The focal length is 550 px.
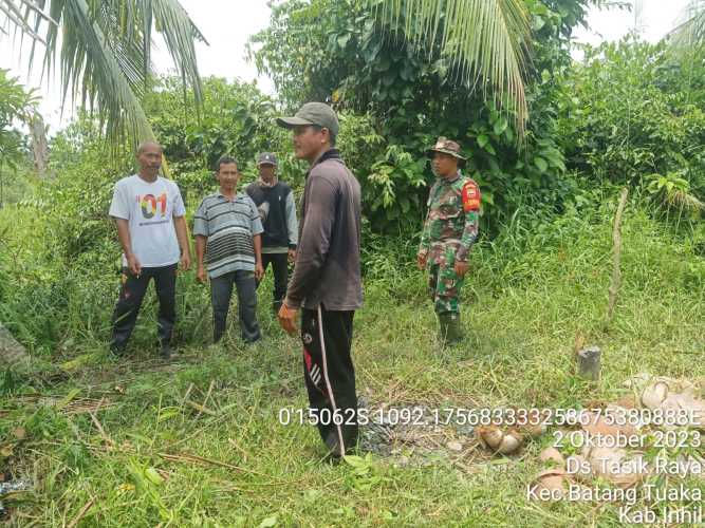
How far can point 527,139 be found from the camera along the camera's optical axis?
620 cm

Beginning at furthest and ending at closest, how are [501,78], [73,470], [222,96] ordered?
[222,96] → [501,78] → [73,470]

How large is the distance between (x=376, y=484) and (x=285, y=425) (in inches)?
29.3

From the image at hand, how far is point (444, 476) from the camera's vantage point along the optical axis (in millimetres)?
2658

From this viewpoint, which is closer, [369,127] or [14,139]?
[14,139]

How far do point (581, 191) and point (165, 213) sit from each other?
482cm

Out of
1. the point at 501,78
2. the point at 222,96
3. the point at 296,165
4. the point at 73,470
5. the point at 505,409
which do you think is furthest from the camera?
the point at 222,96

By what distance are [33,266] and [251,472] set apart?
180 inches

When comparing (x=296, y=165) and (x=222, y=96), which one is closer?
(x=296, y=165)

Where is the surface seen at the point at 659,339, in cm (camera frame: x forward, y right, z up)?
(434, 242, -60)

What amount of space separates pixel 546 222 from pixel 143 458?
485 cm

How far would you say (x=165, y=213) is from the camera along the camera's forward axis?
164 inches

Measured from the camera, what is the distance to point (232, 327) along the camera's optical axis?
4.88 meters

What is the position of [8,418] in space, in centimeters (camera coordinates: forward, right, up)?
(290, -181, -82)

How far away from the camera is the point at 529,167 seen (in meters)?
6.22

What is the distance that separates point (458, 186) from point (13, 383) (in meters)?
3.27

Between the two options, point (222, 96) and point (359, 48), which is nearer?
point (359, 48)

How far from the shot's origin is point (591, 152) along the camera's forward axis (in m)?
7.02

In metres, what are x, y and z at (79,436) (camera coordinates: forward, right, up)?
(2.77, -1.37, -0.87)

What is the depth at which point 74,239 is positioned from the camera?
693 centimetres

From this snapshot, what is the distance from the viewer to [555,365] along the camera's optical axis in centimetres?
382

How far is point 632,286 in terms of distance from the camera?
519 cm

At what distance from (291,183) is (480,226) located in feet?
7.09
